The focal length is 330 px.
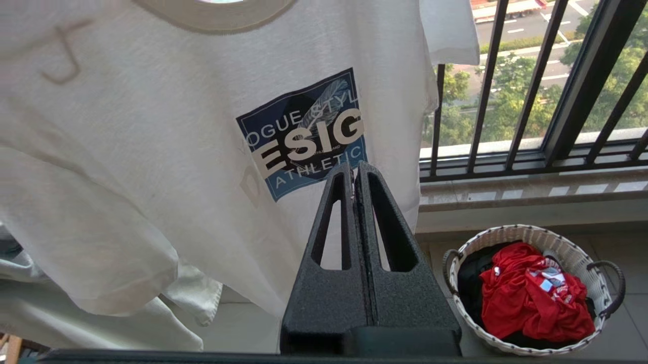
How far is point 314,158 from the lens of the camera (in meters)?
0.382

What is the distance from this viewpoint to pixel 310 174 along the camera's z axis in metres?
0.390

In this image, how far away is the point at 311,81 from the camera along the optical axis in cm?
33.3

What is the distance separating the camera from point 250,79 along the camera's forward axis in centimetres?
31.1

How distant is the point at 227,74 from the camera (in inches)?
11.86

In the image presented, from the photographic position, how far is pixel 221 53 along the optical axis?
29.1 cm

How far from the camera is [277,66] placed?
0.315 m
